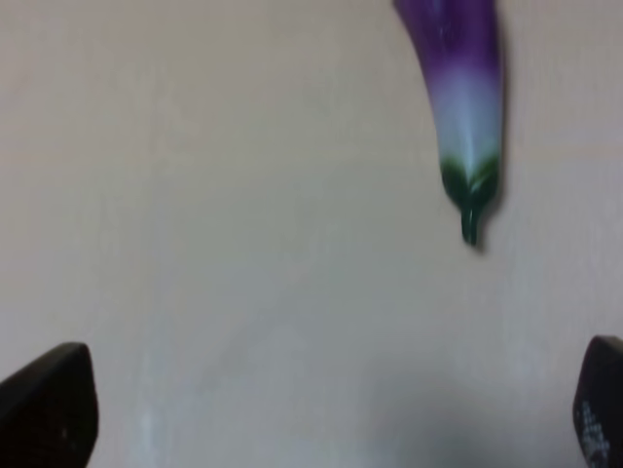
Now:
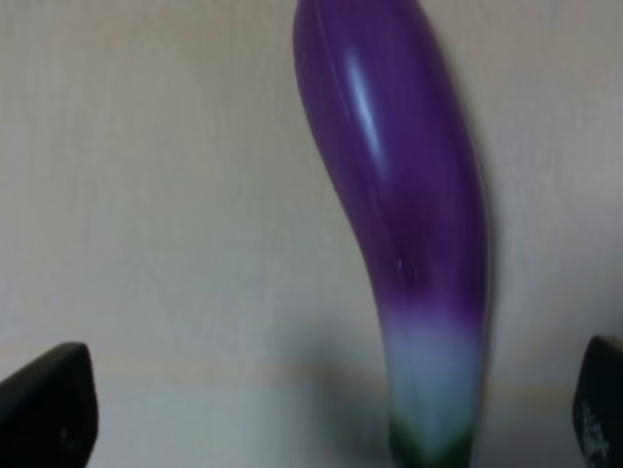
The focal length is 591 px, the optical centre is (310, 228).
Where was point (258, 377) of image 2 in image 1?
[356, 130]
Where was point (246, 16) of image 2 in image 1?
out of view
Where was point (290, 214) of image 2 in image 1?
[370, 38]
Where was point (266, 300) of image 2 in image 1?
[358, 87]
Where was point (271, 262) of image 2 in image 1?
[360, 66]
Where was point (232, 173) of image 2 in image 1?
[333, 18]
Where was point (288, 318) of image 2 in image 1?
[372, 96]
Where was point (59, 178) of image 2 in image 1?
[234, 29]
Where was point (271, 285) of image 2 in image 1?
[360, 78]
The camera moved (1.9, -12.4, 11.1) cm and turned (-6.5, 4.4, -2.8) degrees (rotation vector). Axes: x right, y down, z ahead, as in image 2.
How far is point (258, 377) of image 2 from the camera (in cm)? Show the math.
Match in image 1: (356, 130)
Lens distortion: small
With the camera's turn undone = (356, 130) rotated by (6.5, -4.4, 2.8) degrees = (318, 61)
Shift in y = 61 - 377 = -316 px
Pixels from centre = 61 - 228 = -167 px
Depth = (focal length * move down - pixels from centre * move ahead) / shift = (591 * (-12.4) - (-167) * 11.1) / (-316) = (-7328.4 - (-1853.7)) / (-316) = -5474.7 / (-316) = 17.3 cm
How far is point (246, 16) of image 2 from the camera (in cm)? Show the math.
Match in image 1: out of view, so can't triangulate
Depth ≈ 18.7 cm
